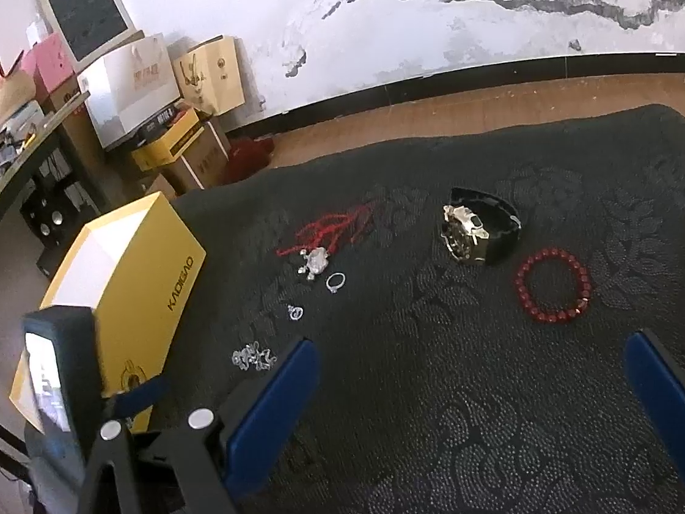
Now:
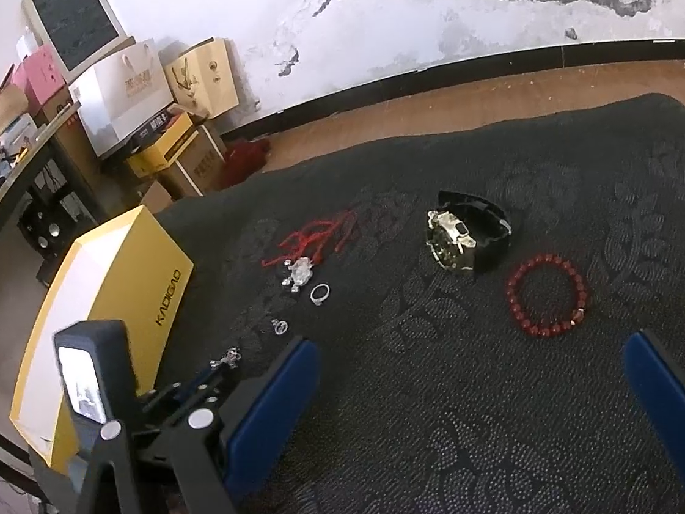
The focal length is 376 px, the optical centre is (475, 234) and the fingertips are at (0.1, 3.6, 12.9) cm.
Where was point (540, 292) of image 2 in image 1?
[547, 282]
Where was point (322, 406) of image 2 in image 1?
[337, 385]
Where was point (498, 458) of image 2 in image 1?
[508, 435]
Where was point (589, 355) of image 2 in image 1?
[592, 340]
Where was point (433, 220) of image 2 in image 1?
[449, 214]
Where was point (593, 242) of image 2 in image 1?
[595, 239]
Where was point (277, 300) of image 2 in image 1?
[292, 287]
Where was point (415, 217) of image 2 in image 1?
[427, 213]
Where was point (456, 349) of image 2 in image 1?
[467, 334]
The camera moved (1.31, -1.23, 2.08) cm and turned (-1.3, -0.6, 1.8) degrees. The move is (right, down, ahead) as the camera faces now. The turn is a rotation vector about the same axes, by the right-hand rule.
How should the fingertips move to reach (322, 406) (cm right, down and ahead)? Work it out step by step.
Same point in image 1: (337, 385)
Lens distortion: too large to triangulate
Estimated depth: about 23.6 cm
Right of the camera: about -11.1 cm
Down from the camera: about 12.5 cm
Offset = (right, down, depth) - fingertips = (-11.1, 12.5, 23.6) - (0.1, 3.6, 12.9) = (-11.2, 8.9, 10.7) cm
Between the fingers? no
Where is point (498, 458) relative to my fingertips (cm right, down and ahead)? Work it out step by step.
Same point in image 1: (508, 435)
Lens distortion: too large to triangulate
Estimated depth: about 19.7 cm
Right of the camera: about 1.4 cm
Down from the camera: about 13.5 cm
Offset = (right, down, depth) - fingertips = (1.4, 13.5, 19.7) - (0.1, 3.6, 12.9) = (1.3, 9.9, 6.8) cm
Between the fingers? no
